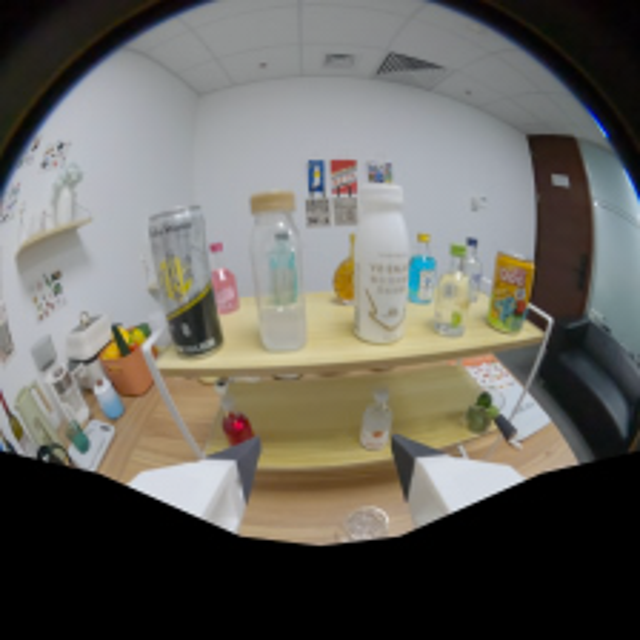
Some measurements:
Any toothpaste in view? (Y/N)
N
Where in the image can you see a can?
(184, 281)
